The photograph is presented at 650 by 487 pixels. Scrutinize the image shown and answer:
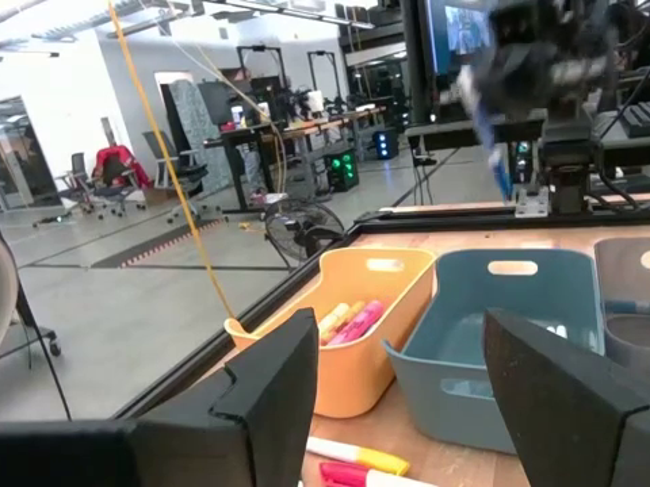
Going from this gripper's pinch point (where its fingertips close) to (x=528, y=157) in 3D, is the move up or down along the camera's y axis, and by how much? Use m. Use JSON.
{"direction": "up", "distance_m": 0.155}

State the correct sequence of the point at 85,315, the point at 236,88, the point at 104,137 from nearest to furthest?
the point at 85,315 → the point at 236,88 → the point at 104,137

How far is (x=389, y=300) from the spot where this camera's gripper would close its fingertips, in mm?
400

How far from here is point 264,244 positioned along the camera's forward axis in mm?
3315

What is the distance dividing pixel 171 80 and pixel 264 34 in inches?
43.56

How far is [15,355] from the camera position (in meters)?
2.37

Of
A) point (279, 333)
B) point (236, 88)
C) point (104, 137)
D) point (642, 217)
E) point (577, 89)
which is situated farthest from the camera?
point (104, 137)

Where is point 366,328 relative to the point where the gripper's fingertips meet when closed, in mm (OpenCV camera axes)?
(24, 65, 333)

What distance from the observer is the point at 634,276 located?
1.287ft

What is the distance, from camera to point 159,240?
3.94 m

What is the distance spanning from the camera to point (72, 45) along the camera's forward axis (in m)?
4.69

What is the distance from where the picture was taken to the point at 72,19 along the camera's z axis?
4.59m

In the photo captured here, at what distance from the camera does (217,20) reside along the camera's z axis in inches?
185.56

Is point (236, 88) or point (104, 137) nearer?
point (236, 88)

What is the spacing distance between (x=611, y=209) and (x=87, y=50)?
5.37 metres

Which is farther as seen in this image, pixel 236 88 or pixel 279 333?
pixel 236 88

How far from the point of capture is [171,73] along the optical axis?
15.379 ft

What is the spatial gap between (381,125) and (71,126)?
3297 mm

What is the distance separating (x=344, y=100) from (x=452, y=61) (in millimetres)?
3612

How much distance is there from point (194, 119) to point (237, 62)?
1074 millimetres

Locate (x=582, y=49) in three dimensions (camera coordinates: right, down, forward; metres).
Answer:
(0.237, -0.179, 0.384)

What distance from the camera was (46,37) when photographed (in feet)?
15.14

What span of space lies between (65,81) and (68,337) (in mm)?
3409

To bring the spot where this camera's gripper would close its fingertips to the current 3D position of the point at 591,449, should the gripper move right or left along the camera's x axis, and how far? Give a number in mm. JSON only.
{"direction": "right", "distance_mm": 21}

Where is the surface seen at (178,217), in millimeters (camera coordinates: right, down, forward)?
(-1430, -259, 4416)

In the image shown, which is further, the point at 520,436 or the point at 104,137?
the point at 104,137

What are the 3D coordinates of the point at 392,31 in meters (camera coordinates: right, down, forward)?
(0.726, -2.273, 4.662)
